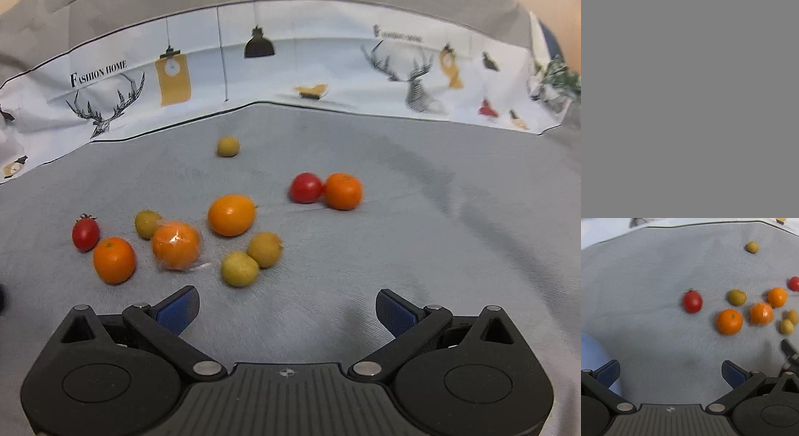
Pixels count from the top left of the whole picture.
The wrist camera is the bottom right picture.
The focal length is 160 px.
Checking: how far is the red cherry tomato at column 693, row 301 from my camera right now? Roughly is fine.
22 cm

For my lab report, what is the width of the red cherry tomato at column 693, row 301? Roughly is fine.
3 cm

